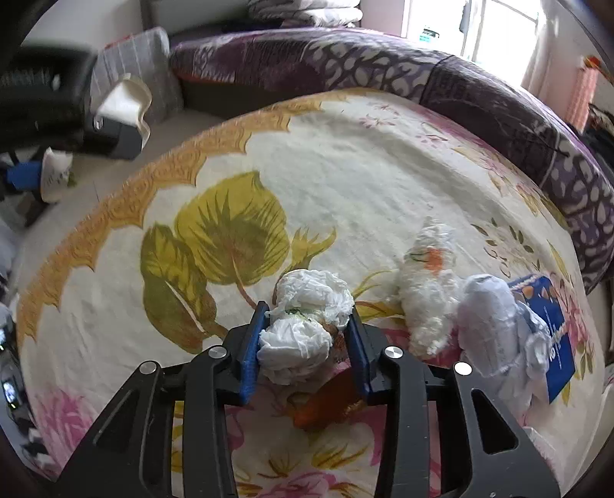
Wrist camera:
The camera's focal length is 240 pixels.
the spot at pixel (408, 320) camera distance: 0.11 m.
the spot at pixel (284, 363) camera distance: 0.09 m.
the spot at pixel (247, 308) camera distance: 0.13 m.
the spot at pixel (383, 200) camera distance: 0.18 m.
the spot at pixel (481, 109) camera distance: 0.26 m.
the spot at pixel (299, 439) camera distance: 0.09 m.
